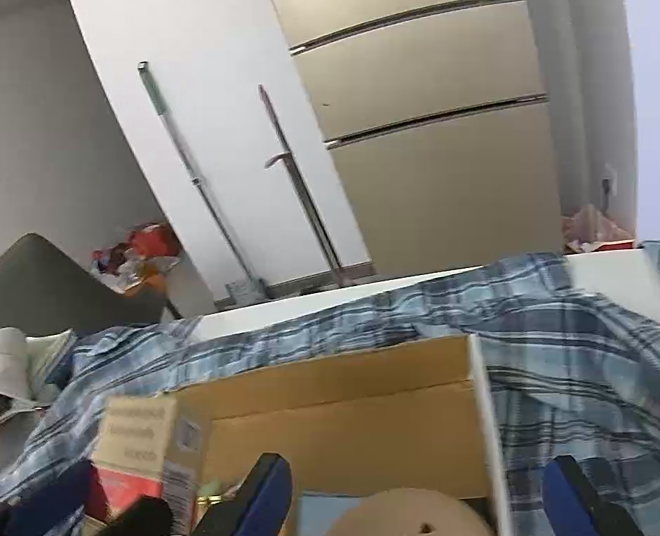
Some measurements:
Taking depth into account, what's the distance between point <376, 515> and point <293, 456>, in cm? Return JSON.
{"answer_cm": 10.5}
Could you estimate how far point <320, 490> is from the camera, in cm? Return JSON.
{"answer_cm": 23.2}
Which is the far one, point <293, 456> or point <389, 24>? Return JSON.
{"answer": "point <389, 24>"}
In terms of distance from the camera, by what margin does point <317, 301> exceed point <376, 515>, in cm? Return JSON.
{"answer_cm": 24.6}
